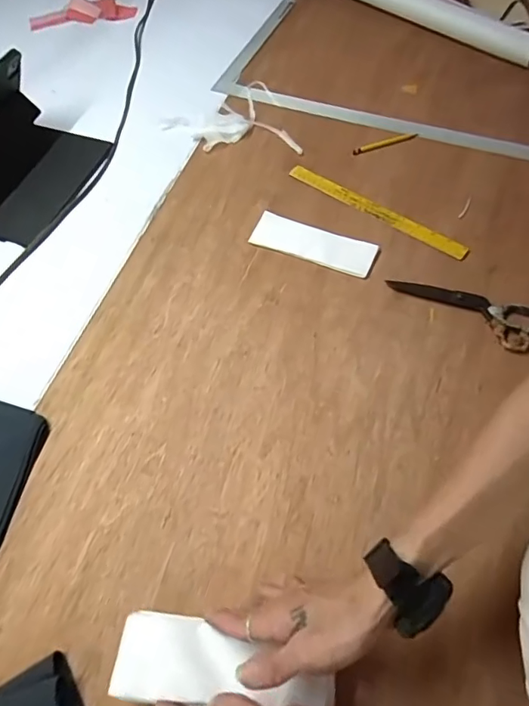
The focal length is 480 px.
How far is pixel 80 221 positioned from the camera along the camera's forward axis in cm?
76.3

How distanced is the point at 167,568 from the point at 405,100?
0.836 metres

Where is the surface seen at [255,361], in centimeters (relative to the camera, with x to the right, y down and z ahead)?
(-1.0, 0.6, 63.0)

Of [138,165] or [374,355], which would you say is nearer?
[374,355]

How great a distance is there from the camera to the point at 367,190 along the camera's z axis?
2.473 ft

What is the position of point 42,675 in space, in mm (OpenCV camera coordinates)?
(-203, 290, 492)

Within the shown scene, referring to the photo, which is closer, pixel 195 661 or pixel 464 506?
pixel 464 506

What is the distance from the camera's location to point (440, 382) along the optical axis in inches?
23.25

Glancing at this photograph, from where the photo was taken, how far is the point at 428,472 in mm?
549

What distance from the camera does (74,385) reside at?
0.642m

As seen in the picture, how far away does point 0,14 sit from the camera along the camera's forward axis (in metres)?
1.081

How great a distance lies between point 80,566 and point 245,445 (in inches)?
8.36

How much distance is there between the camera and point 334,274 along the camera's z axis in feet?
2.209

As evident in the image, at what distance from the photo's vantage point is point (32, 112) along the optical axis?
2.703ft

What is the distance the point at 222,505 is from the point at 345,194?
1.608ft

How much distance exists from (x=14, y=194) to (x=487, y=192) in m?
0.777

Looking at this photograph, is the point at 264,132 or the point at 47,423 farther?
the point at 264,132

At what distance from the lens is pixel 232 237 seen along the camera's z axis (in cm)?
72.4

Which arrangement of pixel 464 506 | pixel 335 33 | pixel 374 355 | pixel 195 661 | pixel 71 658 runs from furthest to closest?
pixel 335 33
pixel 374 355
pixel 71 658
pixel 195 661
pixel 464 506

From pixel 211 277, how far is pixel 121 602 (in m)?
0.406

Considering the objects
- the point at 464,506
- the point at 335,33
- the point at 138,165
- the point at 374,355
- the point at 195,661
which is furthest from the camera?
the point at 335,33

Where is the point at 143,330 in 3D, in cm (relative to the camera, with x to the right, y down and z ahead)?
(-16.4, -3.6, 66.6)

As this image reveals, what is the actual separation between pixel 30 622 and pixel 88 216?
21.48 inches
